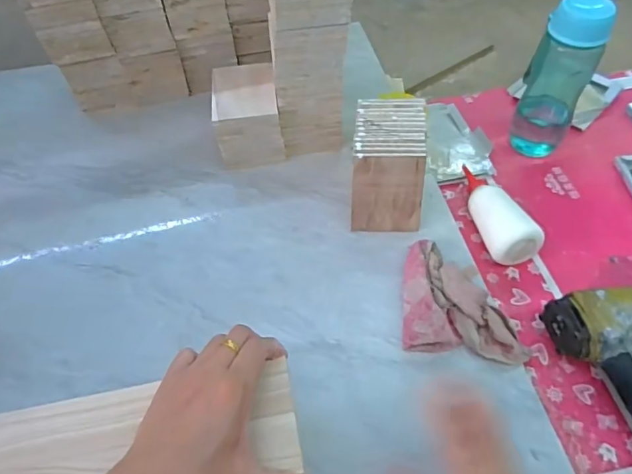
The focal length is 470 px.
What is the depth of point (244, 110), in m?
0.648
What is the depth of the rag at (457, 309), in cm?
53.6
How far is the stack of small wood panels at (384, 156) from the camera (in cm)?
61.8
